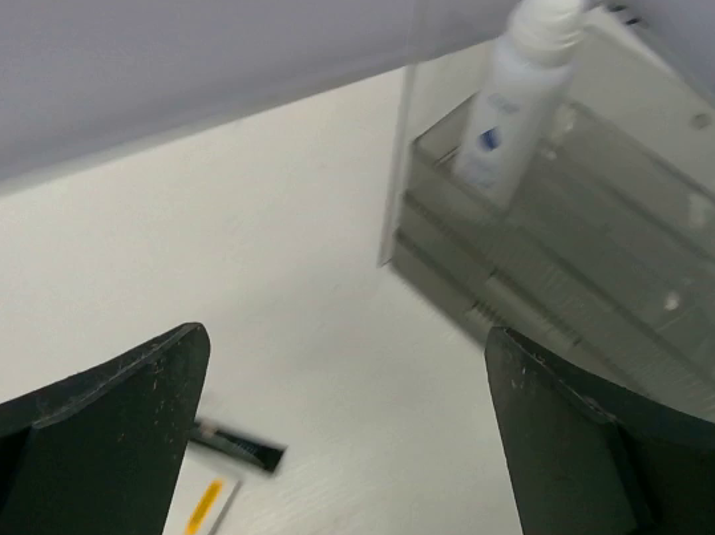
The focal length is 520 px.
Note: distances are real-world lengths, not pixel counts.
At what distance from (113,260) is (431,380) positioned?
0.289 metres

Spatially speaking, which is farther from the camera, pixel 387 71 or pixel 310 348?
pixel 387 71

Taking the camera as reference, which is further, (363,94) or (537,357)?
(363,94)

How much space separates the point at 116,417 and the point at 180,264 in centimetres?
37.1

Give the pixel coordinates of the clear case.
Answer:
(610,256)

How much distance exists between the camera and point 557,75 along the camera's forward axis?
24.7 cm

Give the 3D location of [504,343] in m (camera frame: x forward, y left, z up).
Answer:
(0.133, -0.038, -0.020)

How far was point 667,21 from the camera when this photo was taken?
2.110ft

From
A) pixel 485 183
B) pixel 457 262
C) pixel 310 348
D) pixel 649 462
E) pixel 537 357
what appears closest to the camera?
pixel 649 462

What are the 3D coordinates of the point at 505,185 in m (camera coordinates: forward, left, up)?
(0.320, -0.092, 0.051)

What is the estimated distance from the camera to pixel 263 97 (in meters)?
0.548

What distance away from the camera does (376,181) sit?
506mm

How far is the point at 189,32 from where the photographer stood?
0.450 metres

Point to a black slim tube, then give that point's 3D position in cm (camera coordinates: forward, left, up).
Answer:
(241, 448), at (37.2, 8.4, -13.0)

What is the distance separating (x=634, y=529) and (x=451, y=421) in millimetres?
341

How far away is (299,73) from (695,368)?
0.446 meters

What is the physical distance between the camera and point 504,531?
360 millimetres

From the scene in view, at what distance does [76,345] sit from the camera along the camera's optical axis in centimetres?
41.2

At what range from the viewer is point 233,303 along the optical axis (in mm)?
437
